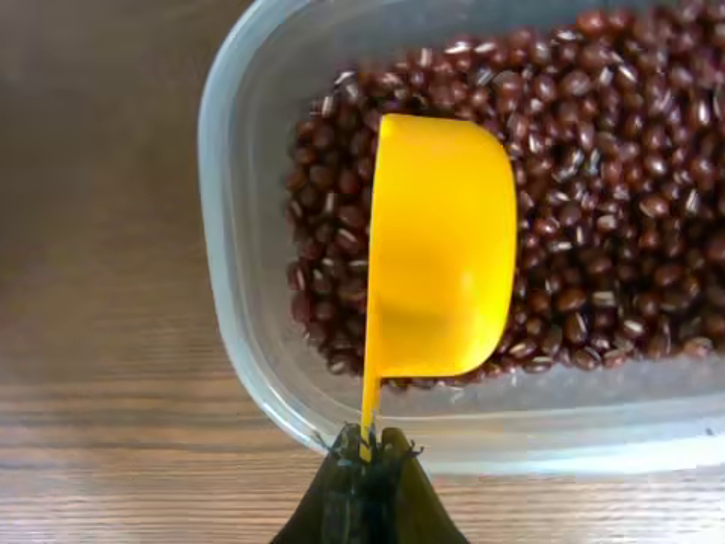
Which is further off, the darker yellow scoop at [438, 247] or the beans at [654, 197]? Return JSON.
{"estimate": "beans"}
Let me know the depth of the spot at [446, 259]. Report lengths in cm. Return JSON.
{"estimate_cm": 9.9}
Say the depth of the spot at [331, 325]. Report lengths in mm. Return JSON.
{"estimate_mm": 133}
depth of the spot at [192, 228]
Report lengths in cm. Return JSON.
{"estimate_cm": 20.0}
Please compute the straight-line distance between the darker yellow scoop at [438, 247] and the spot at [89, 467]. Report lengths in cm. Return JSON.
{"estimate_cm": 19.0}
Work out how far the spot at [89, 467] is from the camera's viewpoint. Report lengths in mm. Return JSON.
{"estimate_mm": 207}
